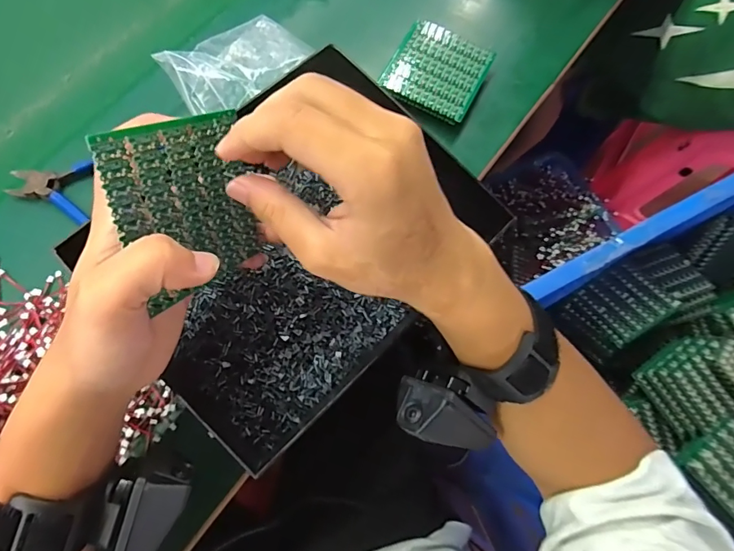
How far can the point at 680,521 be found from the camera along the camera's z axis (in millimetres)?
261

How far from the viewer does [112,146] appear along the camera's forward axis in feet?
0.56

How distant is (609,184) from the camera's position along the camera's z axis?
3.585 feet

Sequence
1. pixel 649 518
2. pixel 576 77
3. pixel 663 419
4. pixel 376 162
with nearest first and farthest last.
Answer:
pixel 376 162
pixel 649 518
pixel 663 419
pixel 576 77

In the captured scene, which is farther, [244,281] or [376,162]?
[244,281]

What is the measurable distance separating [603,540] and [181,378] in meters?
0.27

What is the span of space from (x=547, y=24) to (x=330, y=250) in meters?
0.48

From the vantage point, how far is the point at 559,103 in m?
0.93

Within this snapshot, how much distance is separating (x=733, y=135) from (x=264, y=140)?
1024 millimetres

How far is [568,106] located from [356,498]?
827 mm

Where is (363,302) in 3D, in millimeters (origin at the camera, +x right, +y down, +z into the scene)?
(-4, 19, 322)

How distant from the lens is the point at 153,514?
0.22 m

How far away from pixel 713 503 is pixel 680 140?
76.7 centimetres

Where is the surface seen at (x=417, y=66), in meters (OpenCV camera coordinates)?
(0.045, -0.194, 0.420)

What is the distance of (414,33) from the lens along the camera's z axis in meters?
0.43

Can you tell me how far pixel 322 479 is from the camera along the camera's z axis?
483 millimetres

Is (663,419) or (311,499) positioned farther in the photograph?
(663,419)

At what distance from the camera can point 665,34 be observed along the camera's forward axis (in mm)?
752

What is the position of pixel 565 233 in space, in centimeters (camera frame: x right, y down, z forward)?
(31.0, -6.7, 73.6)

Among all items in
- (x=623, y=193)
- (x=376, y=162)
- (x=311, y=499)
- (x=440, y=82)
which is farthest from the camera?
(x=623, y=193)

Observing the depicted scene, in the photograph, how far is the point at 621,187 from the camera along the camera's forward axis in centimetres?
106.2

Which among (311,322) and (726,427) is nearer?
(311,322)

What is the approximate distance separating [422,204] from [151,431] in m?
0.26
